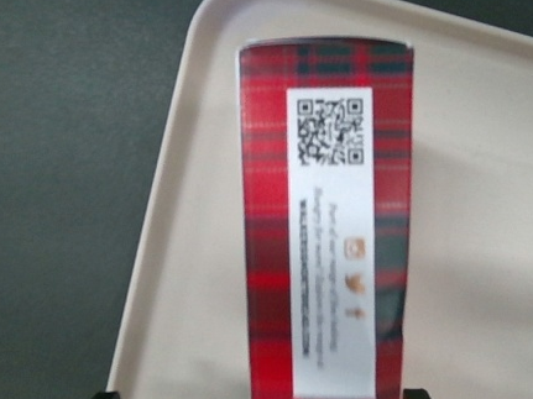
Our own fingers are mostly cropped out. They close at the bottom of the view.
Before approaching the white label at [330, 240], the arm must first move 2 centimetres to the right and 6 centimetres up.
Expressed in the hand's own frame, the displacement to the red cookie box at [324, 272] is 2 centimetres to the right, 5 centimetres up and 4 centimetres back.
